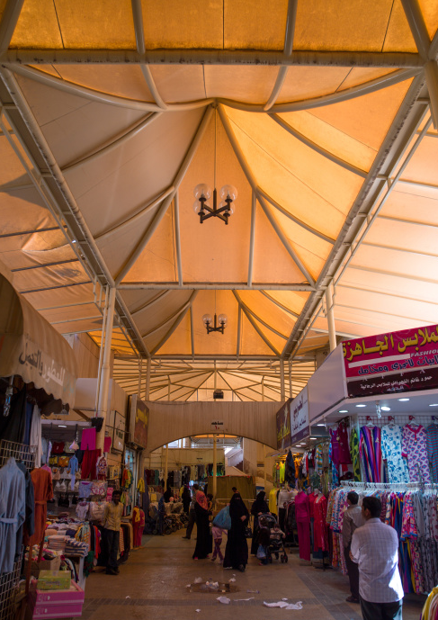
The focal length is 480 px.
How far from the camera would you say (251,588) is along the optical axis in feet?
27.4

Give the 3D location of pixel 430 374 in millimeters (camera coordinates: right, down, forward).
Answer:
(3052, 935, 6931)

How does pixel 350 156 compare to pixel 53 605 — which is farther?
pixel 350 156

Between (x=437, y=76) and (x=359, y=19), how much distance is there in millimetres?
1190

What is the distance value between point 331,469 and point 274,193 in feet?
20.6

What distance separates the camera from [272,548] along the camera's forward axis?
445 inches

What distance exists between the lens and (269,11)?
19.0 ft

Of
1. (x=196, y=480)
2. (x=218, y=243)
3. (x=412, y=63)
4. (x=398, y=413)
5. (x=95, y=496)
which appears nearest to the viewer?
(x=412, y=63)

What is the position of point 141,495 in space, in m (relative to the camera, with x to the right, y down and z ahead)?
(-2.65, 6.34, 16.42)

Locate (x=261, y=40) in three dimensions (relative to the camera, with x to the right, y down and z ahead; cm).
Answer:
(54, -345, 611)

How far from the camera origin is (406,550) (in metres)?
6.83

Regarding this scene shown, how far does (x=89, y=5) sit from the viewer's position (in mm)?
5781

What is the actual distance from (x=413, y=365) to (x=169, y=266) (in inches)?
306

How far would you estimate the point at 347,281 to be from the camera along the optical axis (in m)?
12.5

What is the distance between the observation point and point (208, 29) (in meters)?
6.04

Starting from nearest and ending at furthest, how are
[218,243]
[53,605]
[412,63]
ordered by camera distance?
[53,605], [412,63], [218,243]

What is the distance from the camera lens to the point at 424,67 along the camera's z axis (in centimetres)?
596

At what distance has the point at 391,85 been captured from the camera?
260 inches

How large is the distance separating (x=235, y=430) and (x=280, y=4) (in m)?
16.4

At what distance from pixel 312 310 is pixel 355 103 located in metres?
8.05

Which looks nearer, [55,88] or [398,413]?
[55,88]

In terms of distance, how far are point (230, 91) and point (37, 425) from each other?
6167 millimetres

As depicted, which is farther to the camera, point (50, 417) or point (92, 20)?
point (50, 417)
